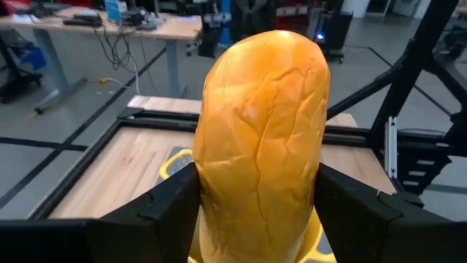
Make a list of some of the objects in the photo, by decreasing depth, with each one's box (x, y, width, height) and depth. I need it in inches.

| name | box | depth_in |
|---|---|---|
| black computer tower | [325, 12, 27, 38] | 135.1 |
| wooden desk | [0, 7, 202, 103] | 74.7 |
| wooden desk | [50, 96, 345, 122] | 22.0 |
| yellow pot | [160, 149, 176, 114] | 8.2 |

